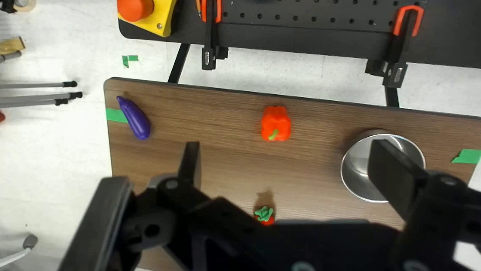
Query: Does the orange pepper at (276, 121) sit sideways between the purple eggplant and the image's right edge?
Result: yes
Query: To approach the orange pepper at (276, 121) from the side facing the purple eggplant, do I come in from the left or right, in the camera view?
Result: left
